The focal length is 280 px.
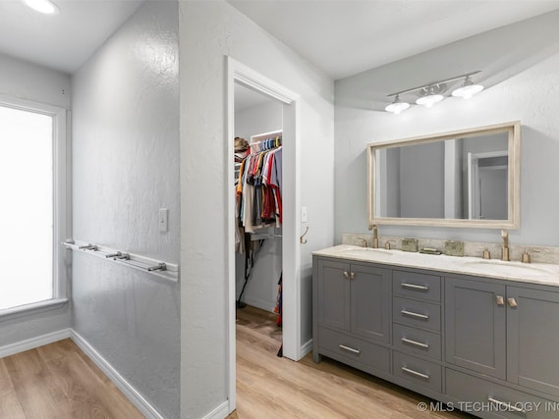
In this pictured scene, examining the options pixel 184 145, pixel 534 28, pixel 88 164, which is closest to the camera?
pixel 184 145

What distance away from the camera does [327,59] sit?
91.1 inches

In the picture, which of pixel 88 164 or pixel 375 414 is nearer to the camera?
pixel 375 414

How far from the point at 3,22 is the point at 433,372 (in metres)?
3.51

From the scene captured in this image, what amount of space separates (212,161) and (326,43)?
1.31 meters

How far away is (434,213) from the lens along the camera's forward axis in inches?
85.4

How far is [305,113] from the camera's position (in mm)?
2333

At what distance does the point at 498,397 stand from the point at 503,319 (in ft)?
1.40

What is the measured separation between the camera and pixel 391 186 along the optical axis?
2.37 m

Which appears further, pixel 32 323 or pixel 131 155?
pixel 32 323

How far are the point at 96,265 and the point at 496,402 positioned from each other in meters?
2.74

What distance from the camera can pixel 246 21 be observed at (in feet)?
5.87

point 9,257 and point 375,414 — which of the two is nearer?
point 375,414

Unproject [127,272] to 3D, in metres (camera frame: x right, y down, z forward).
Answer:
(-0.99, 0.41, 1.85)

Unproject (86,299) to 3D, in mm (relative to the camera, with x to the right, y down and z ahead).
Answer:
(-1619, 760, 2391)

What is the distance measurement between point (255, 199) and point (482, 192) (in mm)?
1840

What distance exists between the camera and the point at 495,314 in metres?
1.49

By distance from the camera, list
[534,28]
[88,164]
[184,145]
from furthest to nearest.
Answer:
1. [88,164]
2. [534,28]
3. [184,145]

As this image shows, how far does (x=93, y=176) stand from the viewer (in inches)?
88.7

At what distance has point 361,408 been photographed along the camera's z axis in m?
1.71

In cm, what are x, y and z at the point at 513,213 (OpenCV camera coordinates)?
(154, 3, 184)

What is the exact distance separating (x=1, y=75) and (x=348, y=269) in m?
3.13

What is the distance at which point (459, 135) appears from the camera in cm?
204
